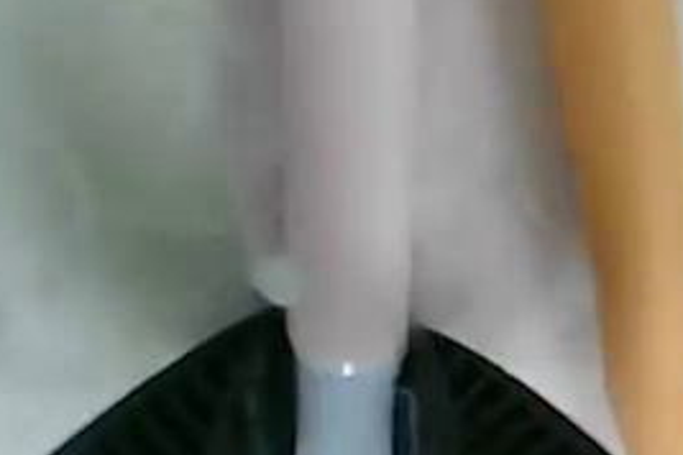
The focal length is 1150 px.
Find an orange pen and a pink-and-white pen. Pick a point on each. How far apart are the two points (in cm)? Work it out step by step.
Orange pen: at (607, 139), depth ~ 12.5 cm
Pink-and-white pen: at (346, 37), depth ~ 12.4 cm
Gap in the image plane ~ 3.0 cm
Depth gap = 12.5 - 12.4 = 0.1 cm
Total distance = sqrt(gap in the image plane**2 + depth gap**2) = sqrt(3.0**2 + 0.1**2) = 3.0 cm
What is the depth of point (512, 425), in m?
0.112
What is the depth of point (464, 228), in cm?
14.2
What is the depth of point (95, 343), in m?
0.144
